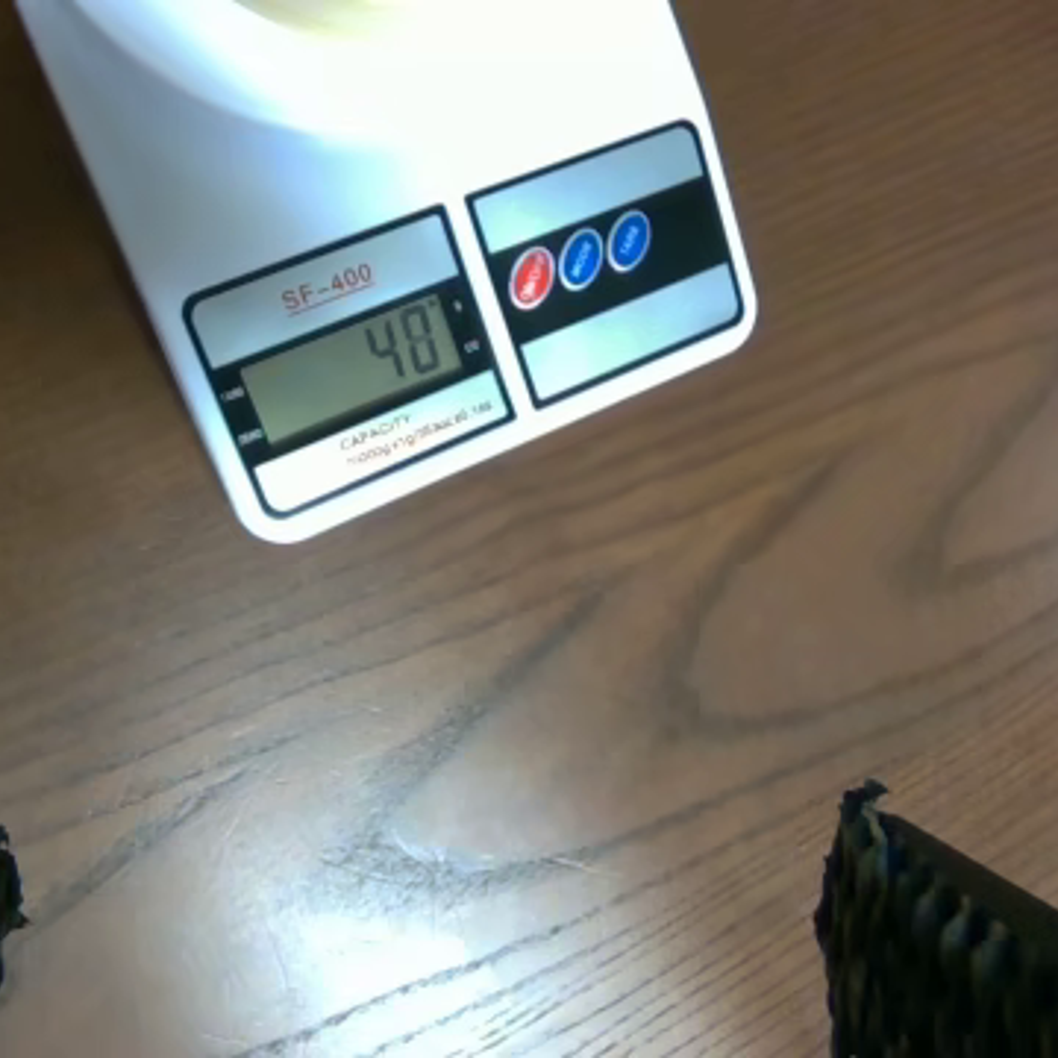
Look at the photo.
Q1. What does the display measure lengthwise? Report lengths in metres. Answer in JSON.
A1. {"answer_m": 0.052}

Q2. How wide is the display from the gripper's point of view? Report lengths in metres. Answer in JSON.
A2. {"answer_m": 0.019}

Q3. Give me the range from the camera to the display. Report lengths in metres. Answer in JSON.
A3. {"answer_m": 0.230}

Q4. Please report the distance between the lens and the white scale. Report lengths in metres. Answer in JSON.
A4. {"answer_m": 0.227}

